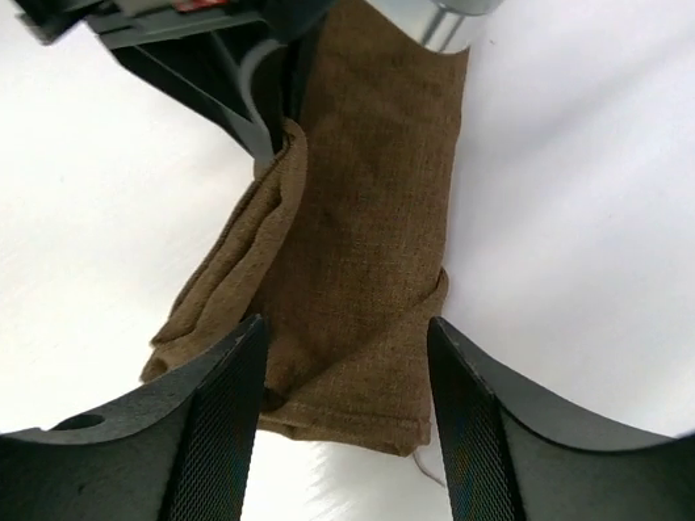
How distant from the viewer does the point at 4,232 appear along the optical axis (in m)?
0.272

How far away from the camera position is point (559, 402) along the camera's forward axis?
3.43 inches

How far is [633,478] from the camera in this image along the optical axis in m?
0.044

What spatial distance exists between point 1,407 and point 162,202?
12.5 cm

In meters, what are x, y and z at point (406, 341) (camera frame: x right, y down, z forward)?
(0.023, 0.032, 0.200)

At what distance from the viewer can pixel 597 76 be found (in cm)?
24.9

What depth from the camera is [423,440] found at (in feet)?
0.639

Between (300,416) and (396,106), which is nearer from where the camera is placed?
(300,416)

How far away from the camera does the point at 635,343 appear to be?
0.702ft

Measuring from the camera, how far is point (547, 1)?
264 mm

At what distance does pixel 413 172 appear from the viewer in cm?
22.7

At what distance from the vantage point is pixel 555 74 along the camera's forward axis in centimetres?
25.3

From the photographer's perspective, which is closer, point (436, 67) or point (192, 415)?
point (192, 415)

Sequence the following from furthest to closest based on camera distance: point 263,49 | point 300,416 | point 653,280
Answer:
point 653,280 > point 300,416 > point 263,49

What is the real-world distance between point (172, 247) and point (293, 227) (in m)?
0.067

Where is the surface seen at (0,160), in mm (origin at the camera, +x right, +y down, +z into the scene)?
(-192, -55, 285)

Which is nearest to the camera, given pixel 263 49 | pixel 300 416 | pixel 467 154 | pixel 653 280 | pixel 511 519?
pixel 511 519

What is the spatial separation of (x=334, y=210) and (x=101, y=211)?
12.6cm

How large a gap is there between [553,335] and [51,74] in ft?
0.996

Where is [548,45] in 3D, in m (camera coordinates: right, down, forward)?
(0.101, -0.108, 0.257)

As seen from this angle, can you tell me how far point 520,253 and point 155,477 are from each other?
19.6 cm

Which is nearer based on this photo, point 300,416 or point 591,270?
point 300,416

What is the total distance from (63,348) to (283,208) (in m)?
0.147
